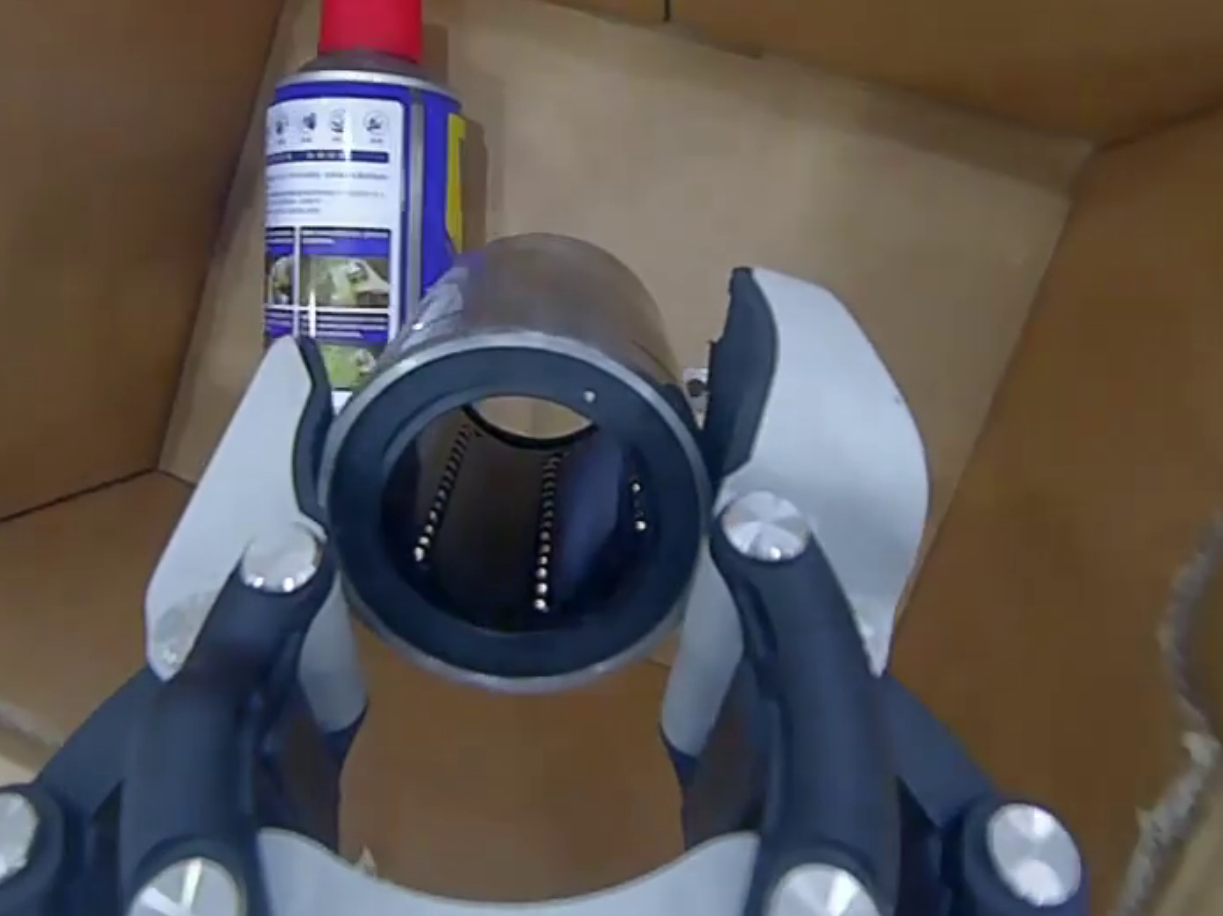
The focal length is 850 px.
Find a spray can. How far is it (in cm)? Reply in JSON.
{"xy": [340, 194], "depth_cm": 23.9}
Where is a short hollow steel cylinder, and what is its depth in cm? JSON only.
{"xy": [522, 509], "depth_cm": 12.9}
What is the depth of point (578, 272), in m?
0.131
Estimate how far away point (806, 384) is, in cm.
9.5
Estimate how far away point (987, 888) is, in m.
0.065
